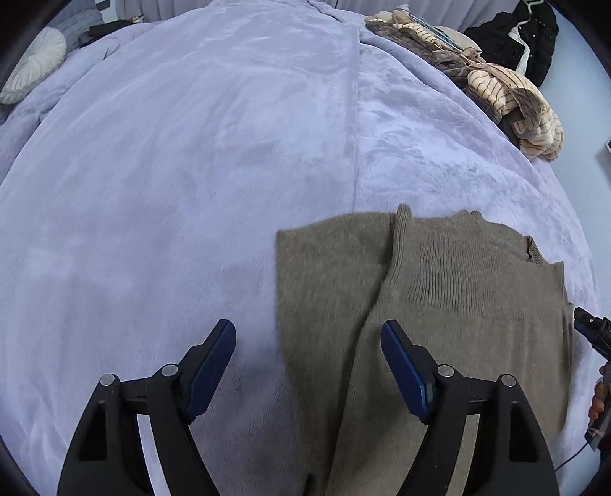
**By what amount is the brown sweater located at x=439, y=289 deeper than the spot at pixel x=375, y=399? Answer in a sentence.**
The gap is 39 mm.

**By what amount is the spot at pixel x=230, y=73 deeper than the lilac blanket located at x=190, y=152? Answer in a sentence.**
The gap is 45 mm.

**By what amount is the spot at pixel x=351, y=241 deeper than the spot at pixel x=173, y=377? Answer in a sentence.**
The gap is 103 mm.

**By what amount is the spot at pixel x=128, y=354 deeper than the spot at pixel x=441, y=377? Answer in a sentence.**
The gap is 44 mm.

